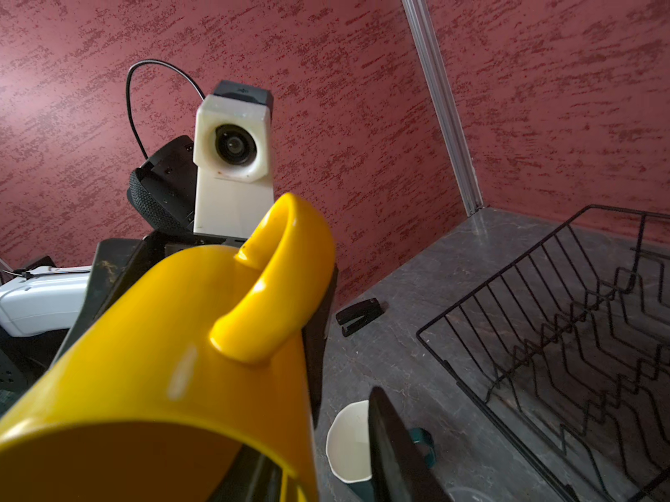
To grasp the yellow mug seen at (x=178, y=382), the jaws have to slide left.
